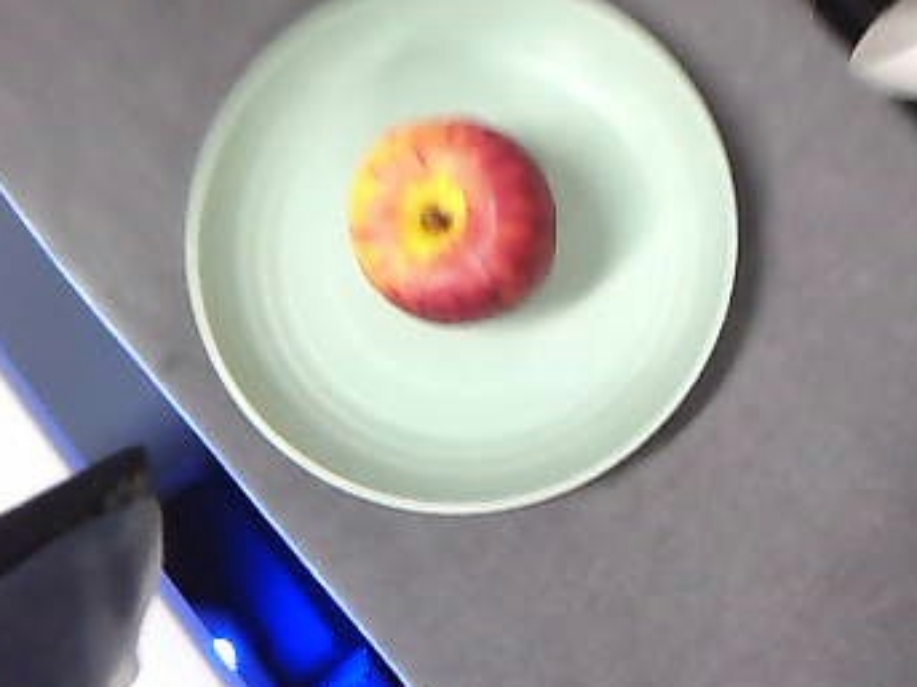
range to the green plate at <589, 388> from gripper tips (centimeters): 30.0
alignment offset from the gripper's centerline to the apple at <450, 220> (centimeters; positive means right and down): (-3.7, 6.0)
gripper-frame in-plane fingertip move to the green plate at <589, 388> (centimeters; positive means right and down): (0.9, 13.1)
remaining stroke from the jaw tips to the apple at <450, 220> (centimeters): 25.2
